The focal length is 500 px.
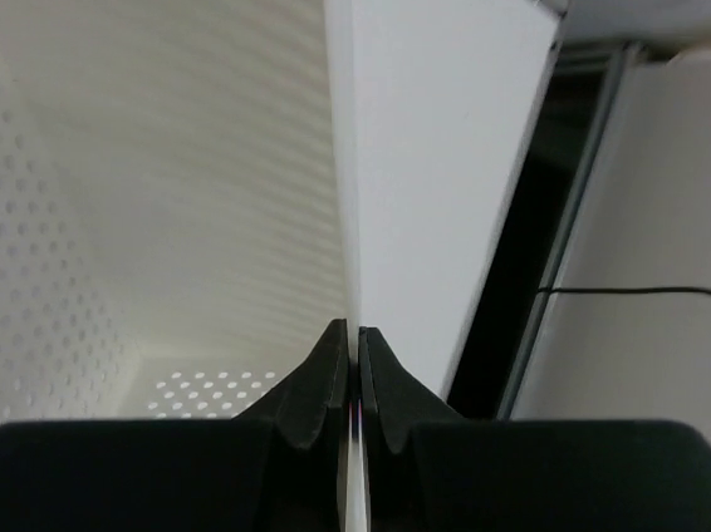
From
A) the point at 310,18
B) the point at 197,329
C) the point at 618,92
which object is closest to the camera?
the point at 310,18

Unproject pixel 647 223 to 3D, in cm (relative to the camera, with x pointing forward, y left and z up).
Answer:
(55.1, -33.1, 4.8)

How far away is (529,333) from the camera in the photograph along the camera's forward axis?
634 mm

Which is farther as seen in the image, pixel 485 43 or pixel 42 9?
pixel 485 43

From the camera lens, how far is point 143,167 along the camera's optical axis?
20.6 cm

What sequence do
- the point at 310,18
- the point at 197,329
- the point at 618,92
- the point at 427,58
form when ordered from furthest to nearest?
the point at 618,92
the point at 427,58
the point at 197,329
the point at 310,18

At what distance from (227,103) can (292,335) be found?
107mm

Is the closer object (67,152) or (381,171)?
(67,152)

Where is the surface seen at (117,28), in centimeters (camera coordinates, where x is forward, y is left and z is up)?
(18.1, 8.8, 8.8)

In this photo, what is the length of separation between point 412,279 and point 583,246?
0.303 m

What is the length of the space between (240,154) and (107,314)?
0.103m

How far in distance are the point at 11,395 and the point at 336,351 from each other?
147mm

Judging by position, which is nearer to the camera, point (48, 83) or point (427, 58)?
point (48, 83)

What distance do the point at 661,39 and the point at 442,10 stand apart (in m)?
0.347

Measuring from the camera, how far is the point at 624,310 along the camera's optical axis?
1.831 ft

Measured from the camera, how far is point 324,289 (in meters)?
0.224

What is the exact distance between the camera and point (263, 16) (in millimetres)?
173

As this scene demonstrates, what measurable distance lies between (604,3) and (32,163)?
1.828 feet

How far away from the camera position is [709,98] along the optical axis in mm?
517

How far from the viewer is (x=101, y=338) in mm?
229

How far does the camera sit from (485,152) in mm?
432

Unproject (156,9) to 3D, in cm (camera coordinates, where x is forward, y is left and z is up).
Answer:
(17.6, 7.2, 9.2)

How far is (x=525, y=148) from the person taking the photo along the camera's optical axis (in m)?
0.462
